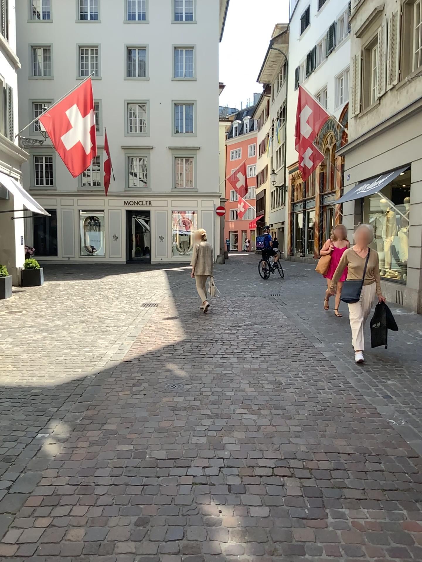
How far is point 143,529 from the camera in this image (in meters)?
2.43

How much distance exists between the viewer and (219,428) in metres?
3.64

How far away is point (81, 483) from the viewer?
2883 mm

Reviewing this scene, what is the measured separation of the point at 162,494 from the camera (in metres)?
2.74

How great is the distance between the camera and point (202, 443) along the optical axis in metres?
3.38

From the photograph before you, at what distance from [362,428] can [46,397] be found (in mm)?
2820

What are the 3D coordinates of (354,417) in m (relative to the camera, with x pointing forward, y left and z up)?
(3.93, -1.19, -1.16)

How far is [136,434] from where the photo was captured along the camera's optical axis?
3.54 metres

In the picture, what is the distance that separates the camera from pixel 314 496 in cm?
273

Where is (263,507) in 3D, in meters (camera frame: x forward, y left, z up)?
(2.61, -0.29, -1.27)

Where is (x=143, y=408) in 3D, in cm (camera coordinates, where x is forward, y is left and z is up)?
(405, 60, -112)

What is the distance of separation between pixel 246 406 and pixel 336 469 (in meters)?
1.16

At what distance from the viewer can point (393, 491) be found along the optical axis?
281 cm

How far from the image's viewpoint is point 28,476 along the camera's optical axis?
298 centimetres
